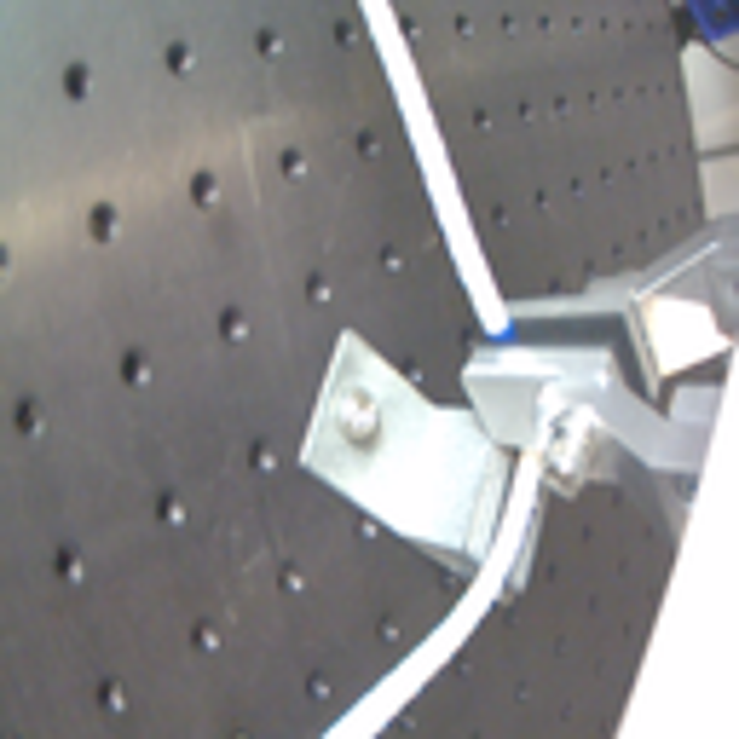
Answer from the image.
Estimate depth: the spot at pixel 372,591. [cm] Digits only.
16.3
Tell me if the spot at pixel 245,366 is farther away than the metal bracket at pixel 412,447.
No.
Compute the depth of the spot at pixel 83,643 in camera coordinates. [cm] Digits only.
11.7
Estimate the distance from the camera to the spot at pixel 112,181. [cm] Digits only.
12.2
